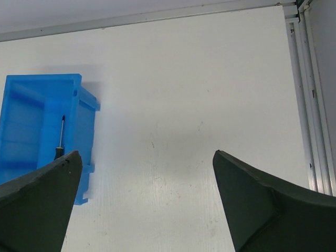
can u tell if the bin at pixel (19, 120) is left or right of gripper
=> Left.
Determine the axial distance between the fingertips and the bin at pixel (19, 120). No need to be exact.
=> Approx. 22 cm.
